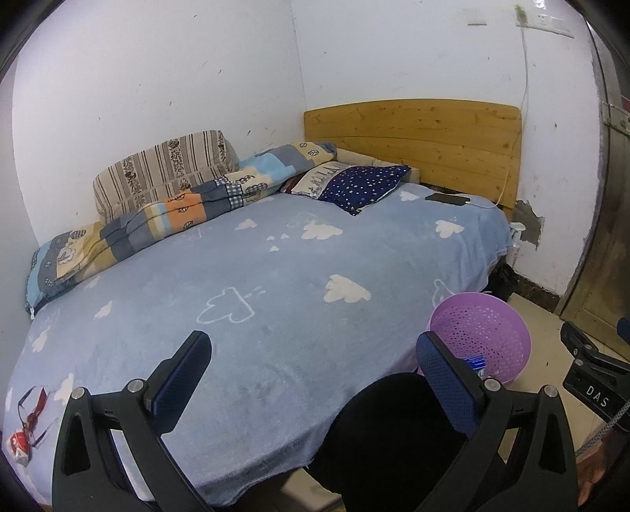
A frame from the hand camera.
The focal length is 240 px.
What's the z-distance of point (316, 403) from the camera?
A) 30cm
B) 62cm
A)
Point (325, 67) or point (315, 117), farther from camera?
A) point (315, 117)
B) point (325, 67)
A)
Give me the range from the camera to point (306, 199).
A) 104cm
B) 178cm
A)
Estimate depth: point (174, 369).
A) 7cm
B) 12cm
A)
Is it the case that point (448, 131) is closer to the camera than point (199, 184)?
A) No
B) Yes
B)
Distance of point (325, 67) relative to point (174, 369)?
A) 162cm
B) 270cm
A)
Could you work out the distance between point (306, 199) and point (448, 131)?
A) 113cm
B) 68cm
B)
